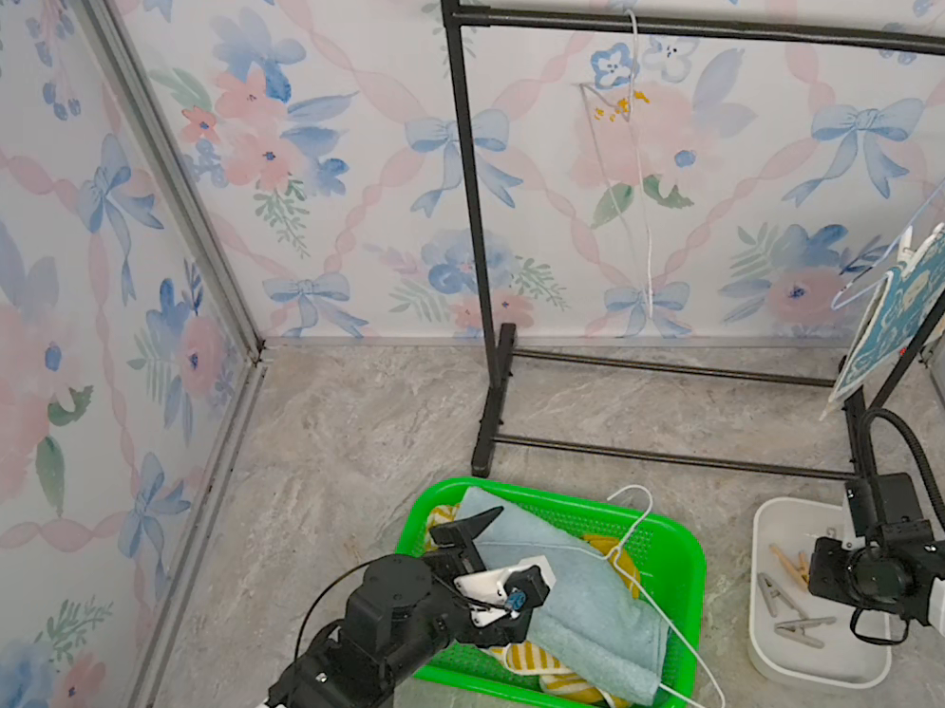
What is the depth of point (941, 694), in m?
0.86
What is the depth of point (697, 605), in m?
0.83
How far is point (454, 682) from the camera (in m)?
0.76
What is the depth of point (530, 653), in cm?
84.6
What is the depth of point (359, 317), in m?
1.24
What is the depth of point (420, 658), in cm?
64.4
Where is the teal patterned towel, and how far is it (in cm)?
(904, 296), 84.0 cm
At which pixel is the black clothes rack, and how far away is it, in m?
(861, 472), 1.055 m
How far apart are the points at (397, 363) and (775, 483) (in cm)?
64.3
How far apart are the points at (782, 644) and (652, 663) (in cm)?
18.8
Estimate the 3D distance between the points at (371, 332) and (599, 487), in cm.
51.6
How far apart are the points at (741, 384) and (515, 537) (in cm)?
50.4
